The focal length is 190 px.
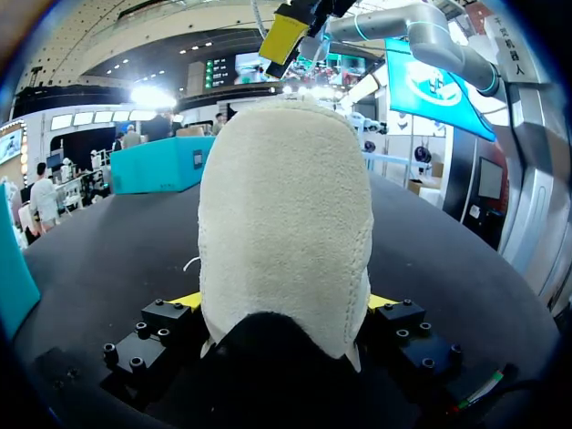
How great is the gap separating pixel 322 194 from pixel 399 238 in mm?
235

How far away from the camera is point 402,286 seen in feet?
0.478

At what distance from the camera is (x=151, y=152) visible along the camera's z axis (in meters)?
0.394

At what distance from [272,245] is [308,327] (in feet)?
0.096

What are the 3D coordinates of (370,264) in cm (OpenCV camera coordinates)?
(8.7, 5.1, 18.1)

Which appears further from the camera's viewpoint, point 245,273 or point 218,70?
point 218,70

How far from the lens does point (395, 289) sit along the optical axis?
0.472 ft

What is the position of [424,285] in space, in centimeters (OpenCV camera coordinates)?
(13.5, 6.8, 14.2)

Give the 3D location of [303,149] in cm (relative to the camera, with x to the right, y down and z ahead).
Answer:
(0.5, -2.0, 5.6)

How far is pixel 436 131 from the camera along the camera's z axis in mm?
2315

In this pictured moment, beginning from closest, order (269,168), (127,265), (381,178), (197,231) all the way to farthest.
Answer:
(269,168) → (127,265) → (197,231) → (381,178)

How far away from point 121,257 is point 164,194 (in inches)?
11.38

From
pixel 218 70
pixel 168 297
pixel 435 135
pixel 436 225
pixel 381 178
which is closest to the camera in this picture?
pixel 168 297

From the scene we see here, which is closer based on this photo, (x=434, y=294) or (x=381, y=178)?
(x=434, y=294)

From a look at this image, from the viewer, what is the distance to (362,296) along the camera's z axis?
0.061 m

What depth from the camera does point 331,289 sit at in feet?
0.180

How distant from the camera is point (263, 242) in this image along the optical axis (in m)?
0.056

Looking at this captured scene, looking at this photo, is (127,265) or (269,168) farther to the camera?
(127,265)

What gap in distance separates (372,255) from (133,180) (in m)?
0.603

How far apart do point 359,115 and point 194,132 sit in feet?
7.811

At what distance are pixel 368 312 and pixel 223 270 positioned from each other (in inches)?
2.66

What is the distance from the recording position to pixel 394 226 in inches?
10.60

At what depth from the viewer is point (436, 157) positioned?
2429mm
